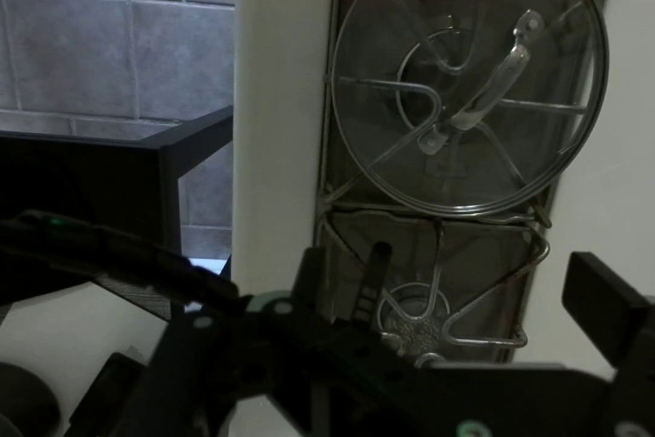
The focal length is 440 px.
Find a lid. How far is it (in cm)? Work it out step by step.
Pixel: (470, 76)
Edge pixels: (334, 108), (599, 108)
Size in pixels = 599 - 334 = 265 px
Physical size ≈ 20.6 cm
Distance = focal length * physical size / size in pixels = 440 * 20.6 / 265 = 34.2 cm
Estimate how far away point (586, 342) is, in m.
0.475
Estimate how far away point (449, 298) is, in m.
0.431
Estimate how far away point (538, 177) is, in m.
0.375
